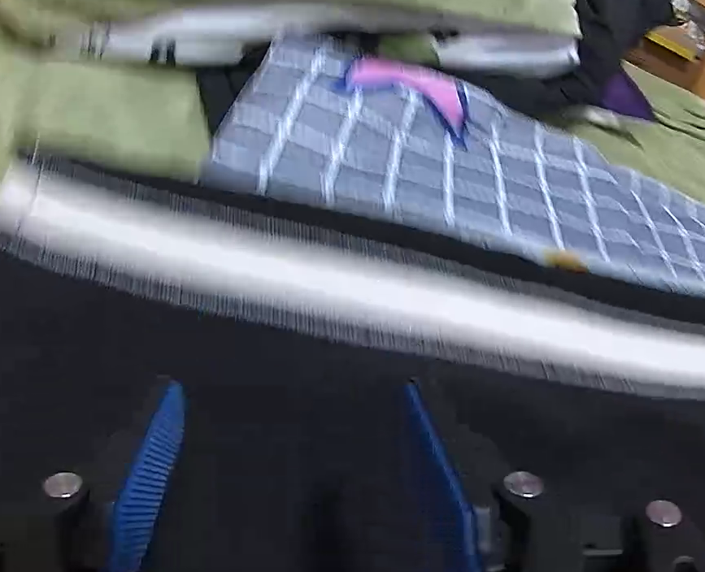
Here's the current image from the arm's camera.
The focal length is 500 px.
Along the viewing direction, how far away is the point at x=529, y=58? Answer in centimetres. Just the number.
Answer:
42.1
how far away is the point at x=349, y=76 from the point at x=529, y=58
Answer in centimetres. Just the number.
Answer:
18.3
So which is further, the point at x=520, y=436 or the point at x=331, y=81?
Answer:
point at x=331, y=81
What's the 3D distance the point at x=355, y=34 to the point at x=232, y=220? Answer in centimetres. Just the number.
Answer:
23.5
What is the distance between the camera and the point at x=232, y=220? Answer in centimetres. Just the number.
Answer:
26.2
